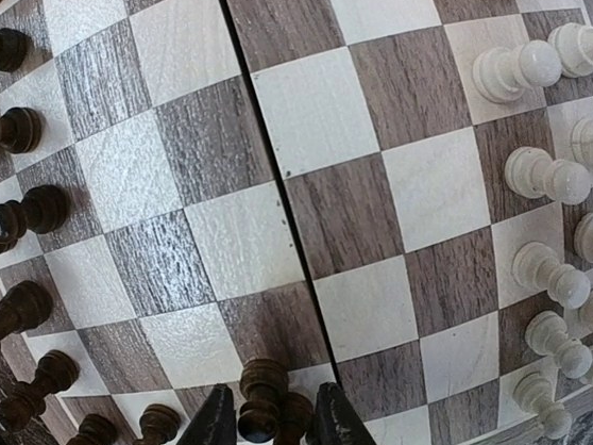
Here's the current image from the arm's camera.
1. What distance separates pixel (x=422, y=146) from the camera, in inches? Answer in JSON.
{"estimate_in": 3.8}
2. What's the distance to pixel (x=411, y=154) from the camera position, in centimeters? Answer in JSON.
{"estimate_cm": 9.8}
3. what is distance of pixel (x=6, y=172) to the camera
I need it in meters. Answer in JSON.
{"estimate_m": 0.101}
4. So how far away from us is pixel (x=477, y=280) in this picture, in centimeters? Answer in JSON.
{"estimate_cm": 10.6}
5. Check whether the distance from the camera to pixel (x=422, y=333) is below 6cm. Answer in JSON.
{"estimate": false}
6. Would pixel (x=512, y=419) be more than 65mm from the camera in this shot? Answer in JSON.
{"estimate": true}
